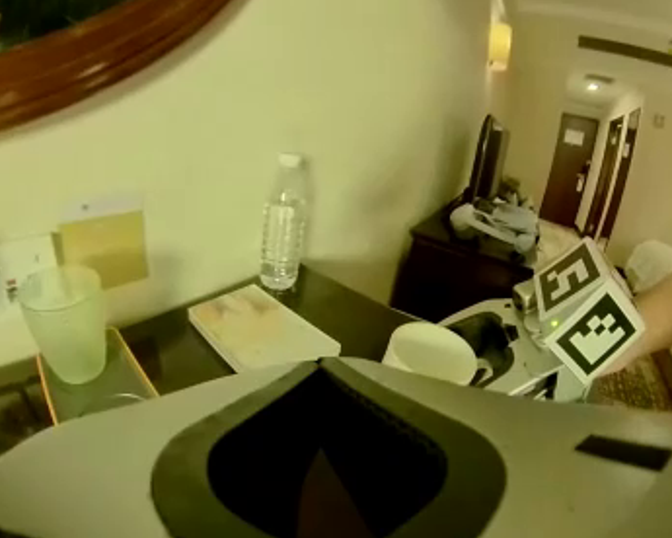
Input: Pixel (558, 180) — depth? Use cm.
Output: It's 344.4 cm away.
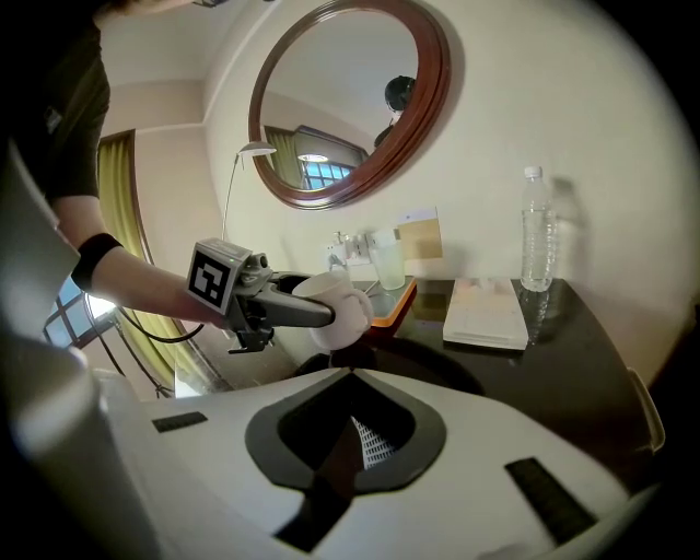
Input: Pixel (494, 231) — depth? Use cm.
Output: It's 27.6 cm away.
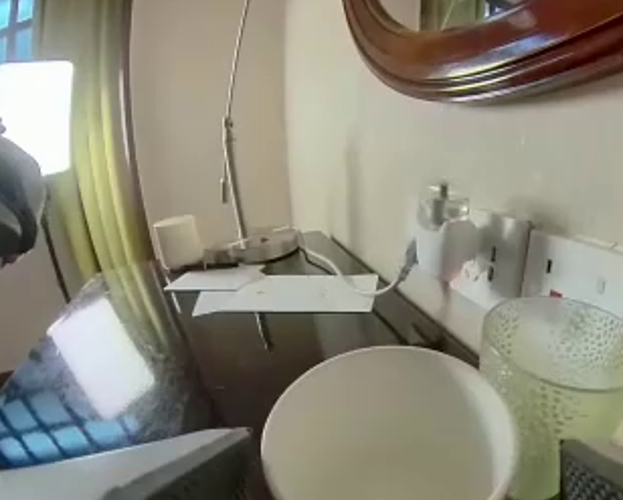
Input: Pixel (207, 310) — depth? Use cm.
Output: It's 44.0 cm away.
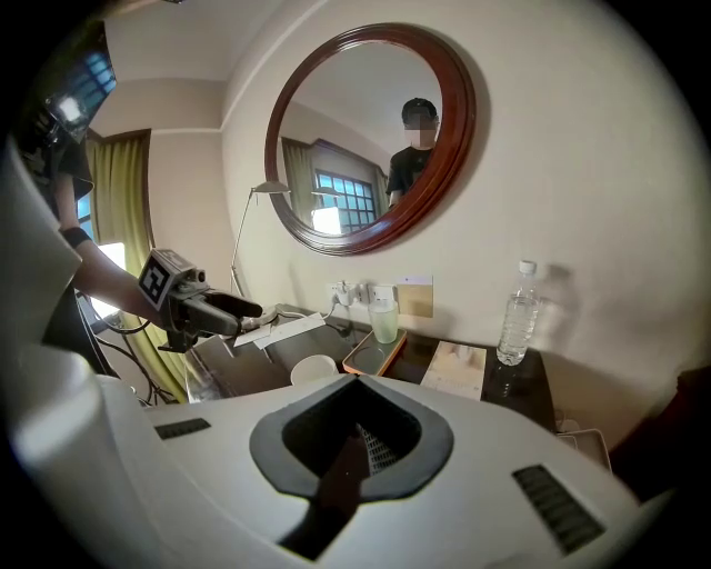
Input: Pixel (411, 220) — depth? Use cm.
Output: It's 35.7 cm away.
